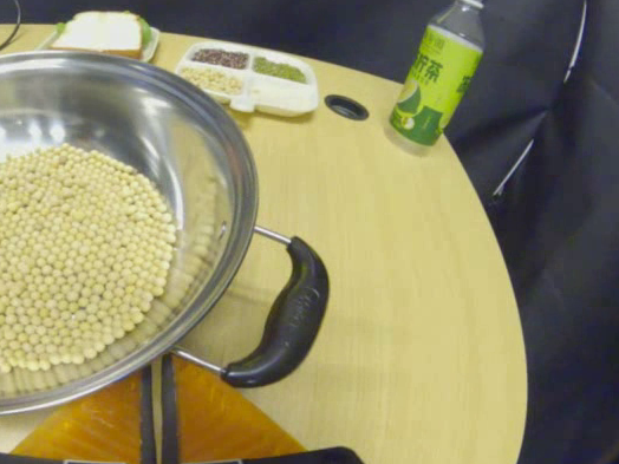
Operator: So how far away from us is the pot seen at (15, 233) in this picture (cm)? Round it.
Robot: about 16 centimetres
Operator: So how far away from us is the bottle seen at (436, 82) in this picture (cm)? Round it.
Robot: about 34 centimetres
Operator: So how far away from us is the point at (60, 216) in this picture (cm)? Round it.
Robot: about 18 centimetres
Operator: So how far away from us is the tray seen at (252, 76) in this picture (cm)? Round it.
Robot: about 40 centimetres
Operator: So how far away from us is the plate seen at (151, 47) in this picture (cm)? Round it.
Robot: about 40 centimetres
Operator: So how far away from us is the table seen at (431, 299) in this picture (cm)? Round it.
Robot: about 27 centimetres
